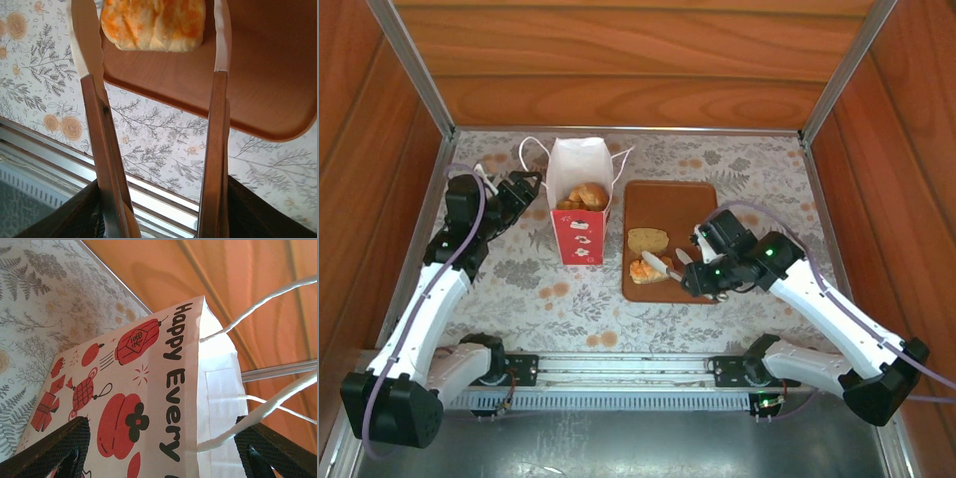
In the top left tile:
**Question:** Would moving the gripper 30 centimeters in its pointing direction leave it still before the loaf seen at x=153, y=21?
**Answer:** No

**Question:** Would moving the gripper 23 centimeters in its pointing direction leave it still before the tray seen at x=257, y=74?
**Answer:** No

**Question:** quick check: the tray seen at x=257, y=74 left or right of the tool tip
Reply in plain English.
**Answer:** The tray seen at x=257, y=74 is positioned to the gripper's right.

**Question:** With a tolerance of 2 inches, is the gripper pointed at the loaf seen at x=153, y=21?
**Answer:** No

